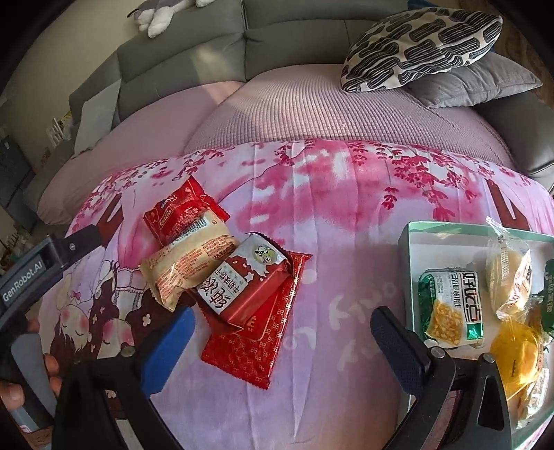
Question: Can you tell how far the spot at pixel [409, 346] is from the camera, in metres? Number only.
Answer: 0.066

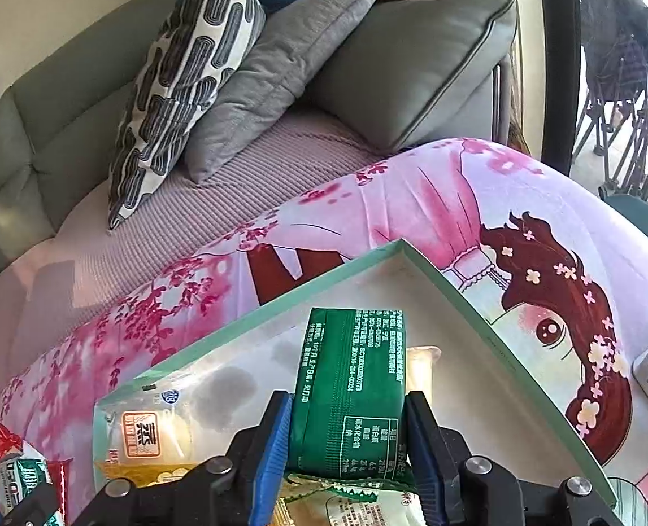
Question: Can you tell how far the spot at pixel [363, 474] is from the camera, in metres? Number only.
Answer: 0.094

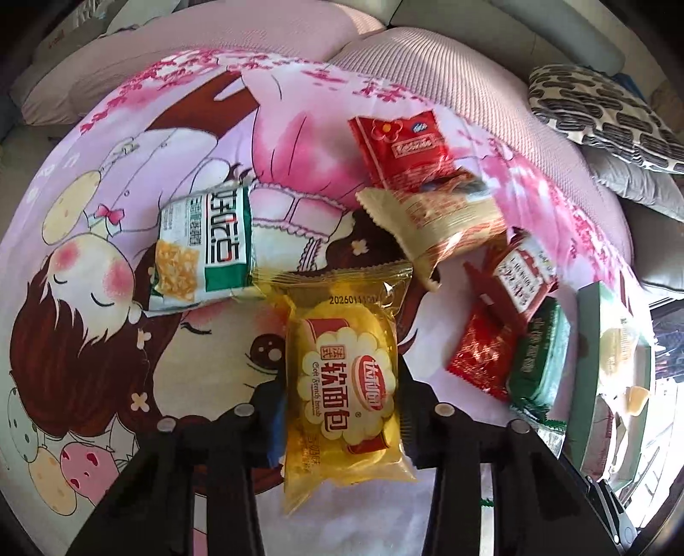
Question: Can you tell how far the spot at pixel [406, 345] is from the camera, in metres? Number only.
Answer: 0.143

